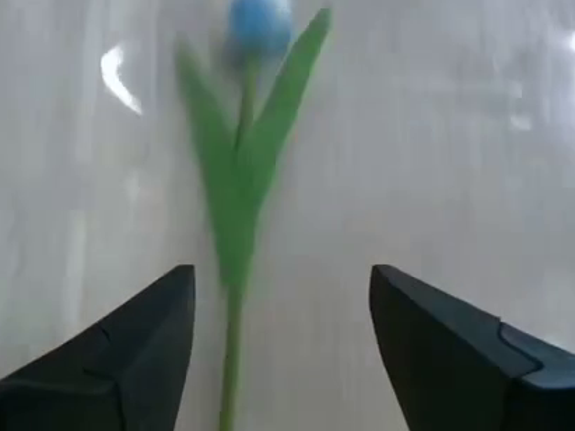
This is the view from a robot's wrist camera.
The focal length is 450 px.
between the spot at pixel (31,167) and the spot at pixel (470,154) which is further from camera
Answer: The spot at pixel (470,154), I'd say.
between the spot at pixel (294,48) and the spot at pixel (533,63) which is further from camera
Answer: The spot at pixel (533,63), I'd say.
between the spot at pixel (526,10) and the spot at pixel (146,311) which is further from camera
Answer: The spot at pixel (526,10), I'd say.
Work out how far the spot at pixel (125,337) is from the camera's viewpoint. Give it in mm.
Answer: Approximately 67 millimeters.
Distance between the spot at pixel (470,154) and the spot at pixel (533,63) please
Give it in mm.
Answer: approx 68 millimeters
